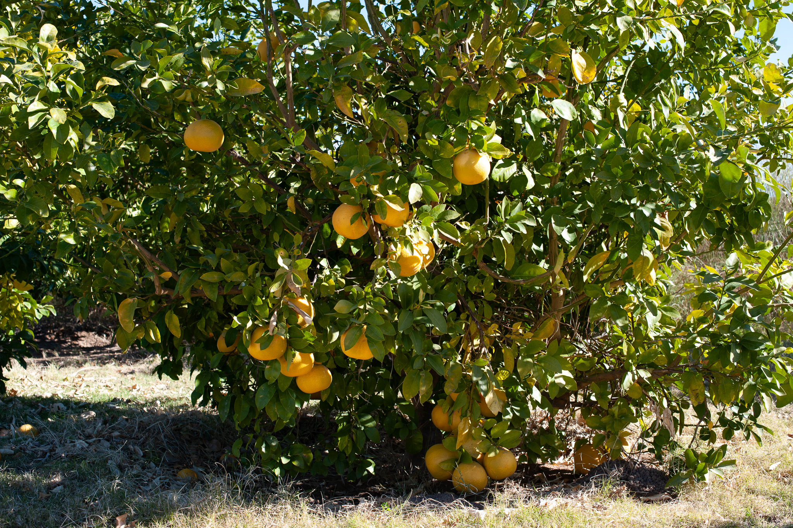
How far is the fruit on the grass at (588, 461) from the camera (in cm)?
300.6
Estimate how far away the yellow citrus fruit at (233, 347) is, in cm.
243.2
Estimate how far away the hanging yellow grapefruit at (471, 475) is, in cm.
256.8
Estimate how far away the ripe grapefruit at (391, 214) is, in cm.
180.7
